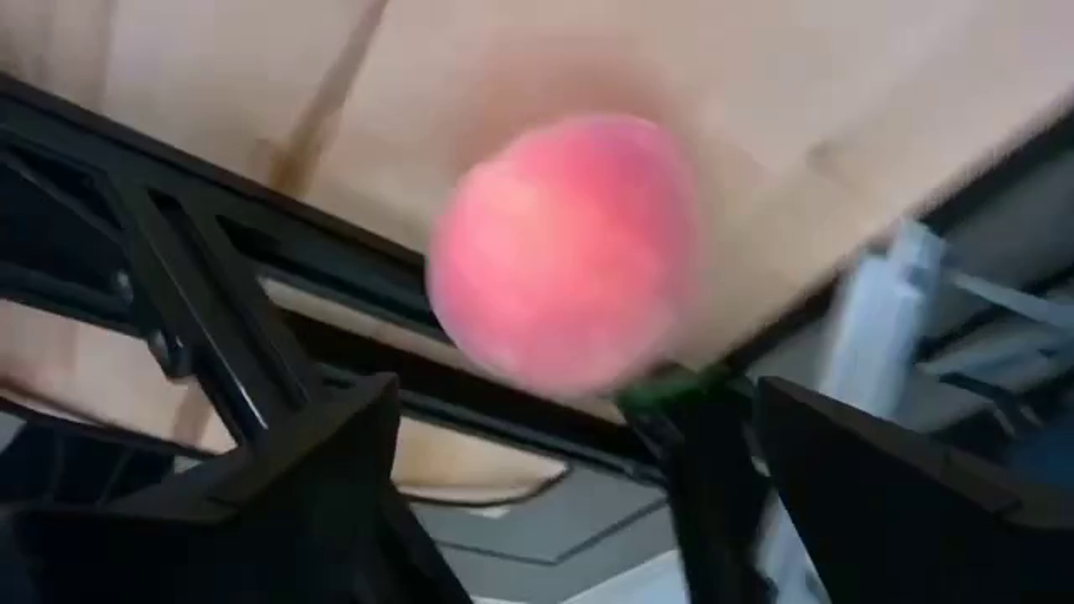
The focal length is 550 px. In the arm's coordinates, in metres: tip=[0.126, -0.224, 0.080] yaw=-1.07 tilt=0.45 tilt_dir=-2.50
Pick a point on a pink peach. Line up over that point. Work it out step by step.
Pink peach: at (563, 252)
Where the gripper would land: (572, 281)
Gap right in the image: about -0.002 m
Gap up in the image: about 0.005 m
Image right, in the arm's axes = (cos(yaw), sin(yaw)) = (cos(-1.07), sin(-1.07)) = (0.480, -0.877)
Image up, in the arm's axes = (-sin(yaw), cos(yaw)) = (0.877, 0.480)
Move = gap right * image right + gap up * image up = -0.002 * (0.480, -0.877) + 0.005 * (0.877, 0.480) = (0.003, 0.004) m
Target = tip + move = (0.126, -0.224) + (0.003, 0.004) = (0.129, -0.220) m
Length of the move = sqrt(0.003^2 + 0.004^2) = 0.005 m
Lined up before moving (within 0.02 m)? 0.005 < 0.02, so yes
